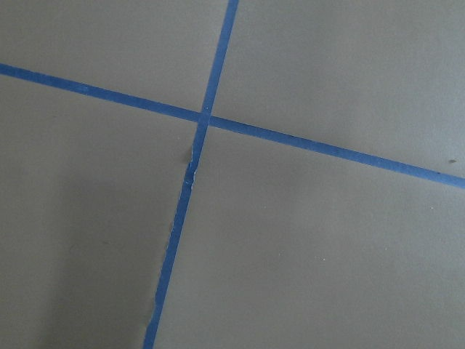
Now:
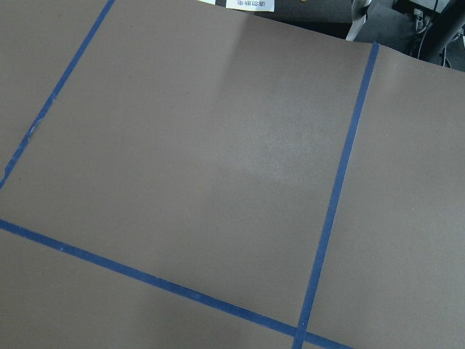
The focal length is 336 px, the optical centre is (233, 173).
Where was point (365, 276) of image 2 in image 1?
[275, 54]
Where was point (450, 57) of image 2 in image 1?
out of view
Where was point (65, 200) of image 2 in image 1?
out of view
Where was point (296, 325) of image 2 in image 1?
[199, 110]
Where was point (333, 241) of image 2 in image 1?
[240, 17]
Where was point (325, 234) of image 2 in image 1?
[230, 10]
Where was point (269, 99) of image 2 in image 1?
out of view
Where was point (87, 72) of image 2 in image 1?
out of view
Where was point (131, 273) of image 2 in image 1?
[0, 69]
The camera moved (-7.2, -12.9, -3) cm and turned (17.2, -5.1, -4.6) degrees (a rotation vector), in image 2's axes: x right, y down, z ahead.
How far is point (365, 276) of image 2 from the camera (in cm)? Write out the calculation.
In image 1: (275, 54)
Lens distortion: small
Corrected for the turn = (275, 54) rotated by (-17.2, 5.1, 4.6) degrees = (308, 163)
Shift in y = 163 - 276 = -113 px
Pixels from centre = 163 - 173 = -10 px
Depth = (focal length × move down - pixels from centre × move ahead) / shift = (336 × (-12.9) - (-10) × (-3)) / (-113) = (-4334.4 - 30) / (-113) = -4364.4 / (-113) = 38.6 cm
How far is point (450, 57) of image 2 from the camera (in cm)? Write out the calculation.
In image 1: out of view, so can't triangulate
Depth by eye ≈ 58.6 cm
